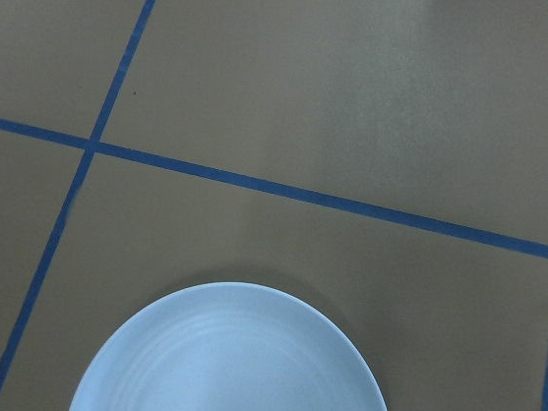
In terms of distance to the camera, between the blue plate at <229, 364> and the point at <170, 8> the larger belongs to the point at <170, 8>.
